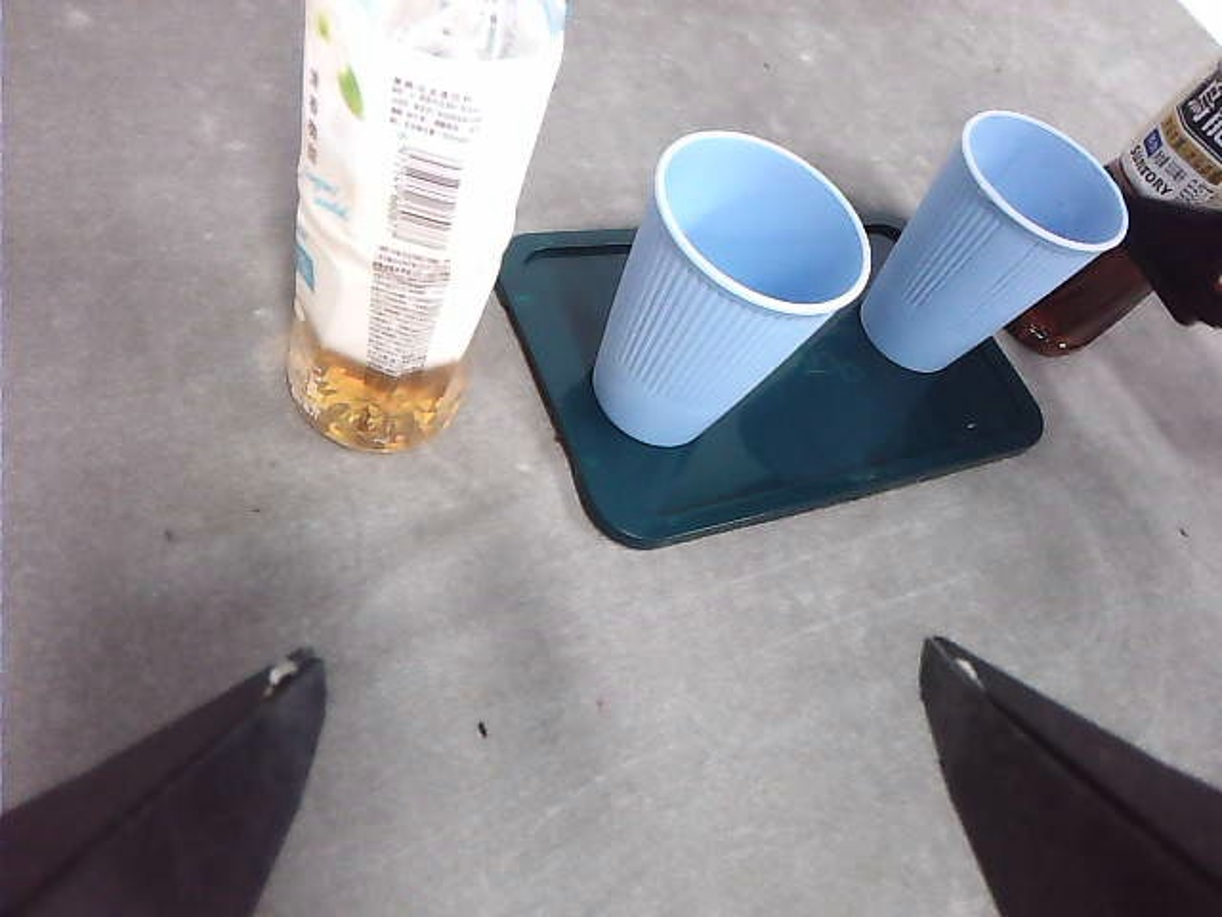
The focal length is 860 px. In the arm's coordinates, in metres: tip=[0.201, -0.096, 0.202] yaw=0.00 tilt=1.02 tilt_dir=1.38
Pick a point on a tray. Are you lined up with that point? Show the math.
Tray: at (802, 461)
Going straight down, the gripper lands at: (456, 899)
Gap right in the picture: about 0.137 m
Gap up in the picture: about 0.184 m
Picture right, in the arm's axes = (cos(yaw), sin(yaw)) = (cos(0.00), sin(0.00)) = (1.000, 0.000)
Picture up, in the arm's axes = (-sin(yaw), cos(yaw)) = (0.000, 1.000)
Move = gap right * picture right + gap up * picture up = 0.137 * (1.000, 0.000) + 0.184 * (0.000, 1.000) = (0.137, 0.184) m
Goal = tip + move = (0.201, -0.096) + (0.137, 0.184) = (0.338, 0.088) m
Length of the move = sqrt(0.137^2 + 0.184^2) = 0.229 m
Lined up (within 0.02 m)? 0.229 >= 0.02, so no
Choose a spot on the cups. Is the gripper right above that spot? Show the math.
Cups: at (726, 287)
Going straight down, the gripper lands at: (456, 899)
Gap right in the picture: about 0.054 m
Gap up in the picture: about 0.162 m
Picture right, in the arm's axes = (cos(yaw), sin(yaw)) = (cos(0.00), sin(0.00)) = (1.000, 0.000)
Picture up, in the arm's axes = (-sin(yaw), cos(yaw)) = (0.000, 1.000)
Move = gap right * picture right + gap up * picture up = 0.054 * (1.000, 0.000) + 0.162 * (0.000, 1.000) = (0.054, 0.162) m
Goal = tip + move = (0.201, -0.096) + (0.054, 0.162) = (0.255, 0.066) m
Length of the move = sqrt(0.054^2 + 0.162^2) = 0.171 m
Lined up (within 0.02 m)? 0.171 >= 0.02, so no
